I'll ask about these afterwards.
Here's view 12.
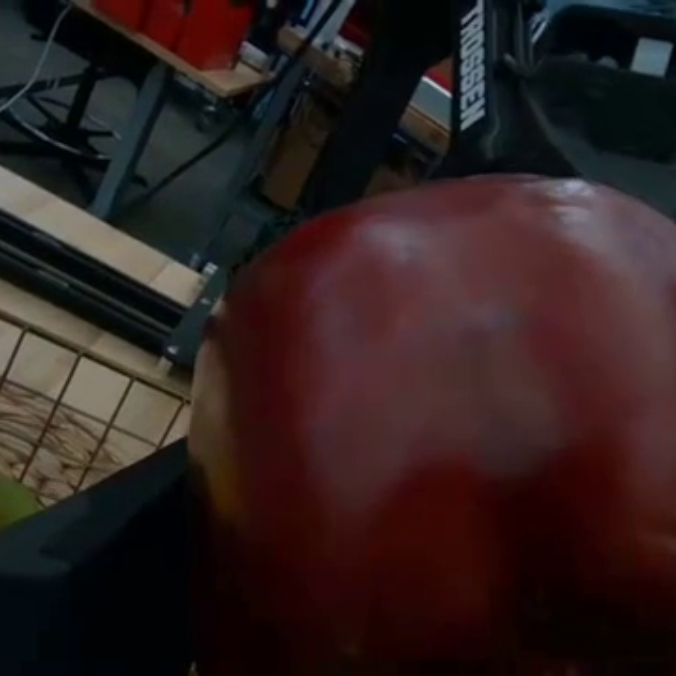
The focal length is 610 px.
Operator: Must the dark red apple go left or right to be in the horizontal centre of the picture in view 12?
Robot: left
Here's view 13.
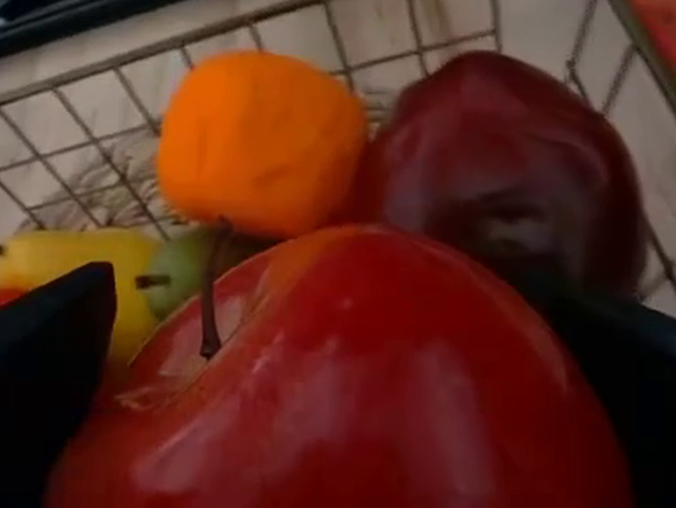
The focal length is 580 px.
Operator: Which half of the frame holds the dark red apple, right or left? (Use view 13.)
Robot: right
